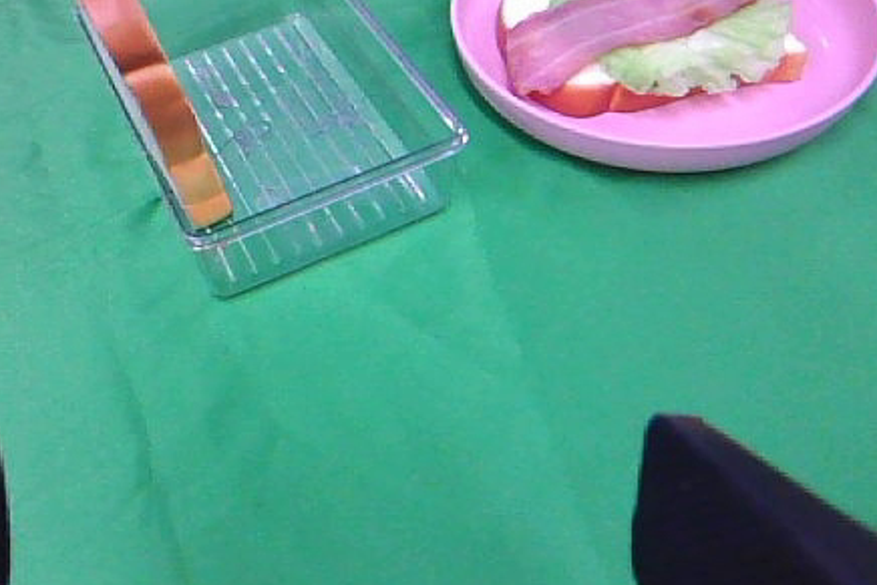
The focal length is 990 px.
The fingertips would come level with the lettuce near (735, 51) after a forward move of 0.382 m.
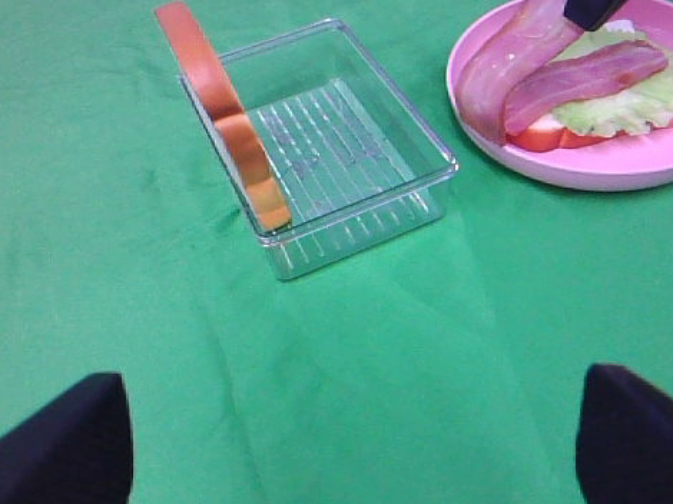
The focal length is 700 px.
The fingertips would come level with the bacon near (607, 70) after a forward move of 0.389 m.
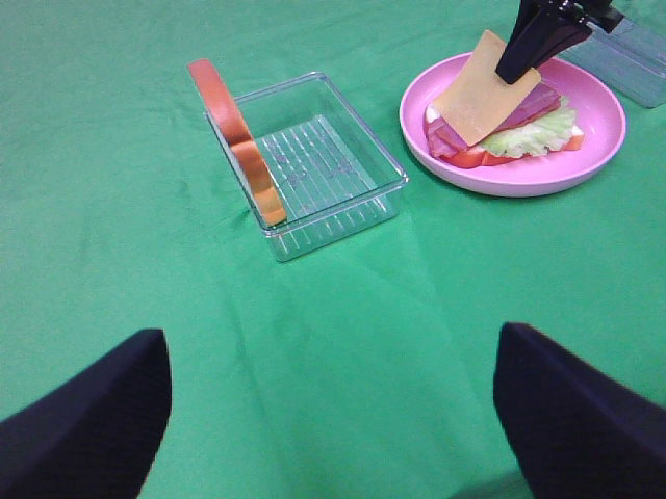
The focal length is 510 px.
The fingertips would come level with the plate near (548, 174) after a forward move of 0.365 m.
